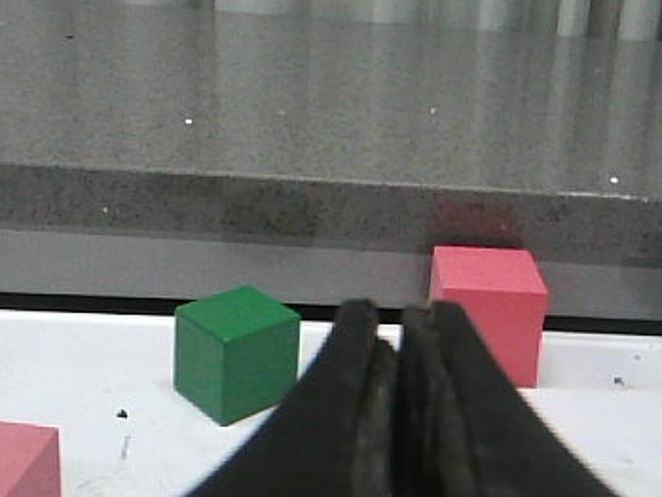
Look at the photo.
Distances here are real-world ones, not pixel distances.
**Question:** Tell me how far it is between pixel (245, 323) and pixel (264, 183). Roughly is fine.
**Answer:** Somewhere around 11 cm.

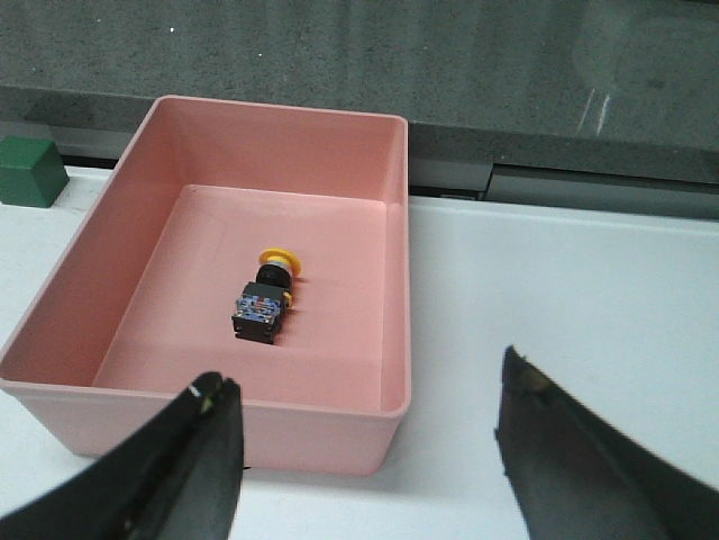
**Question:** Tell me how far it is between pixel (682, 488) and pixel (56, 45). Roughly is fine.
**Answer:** Somewhere around 69 cm.

